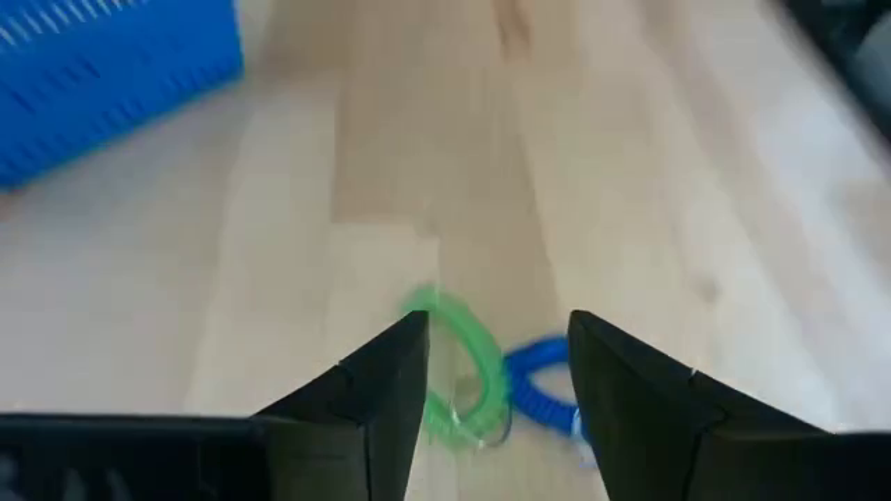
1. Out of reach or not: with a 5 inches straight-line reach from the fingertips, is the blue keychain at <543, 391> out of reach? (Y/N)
N
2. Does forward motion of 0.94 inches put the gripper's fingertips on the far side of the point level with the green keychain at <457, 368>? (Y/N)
N
